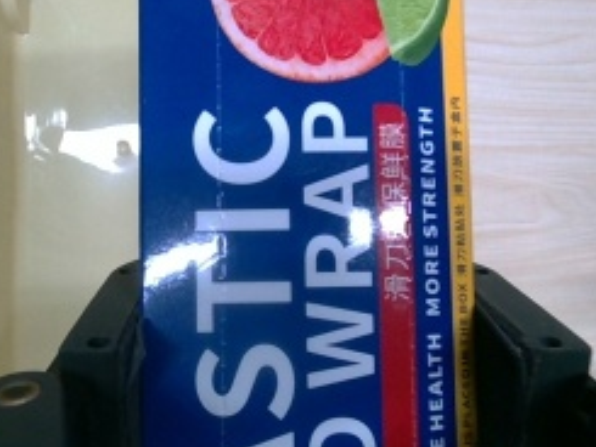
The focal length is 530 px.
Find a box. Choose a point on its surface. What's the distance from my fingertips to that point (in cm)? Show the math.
Where the fingertips would meet: pixel (291, 297), depth: about 11.4 cm
Box: pixel (302, 287), depth: about 8.1 cm
Ahead = object depth - fingertip depth = 8.1 - 11.4 = -3.3 cm
Right of the fingertips: about -0.1 cm
Down from the fingertips: about -0.4 cm
Straight-line distance = sqrt(ahead^2 + right^2 + down^2) = sqrt((-3.3)^2 + (-0.1)^2 + (-0.4)^2) = 3.3 cm
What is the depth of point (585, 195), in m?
0.42
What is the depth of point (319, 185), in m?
0.08
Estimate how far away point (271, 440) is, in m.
0.08
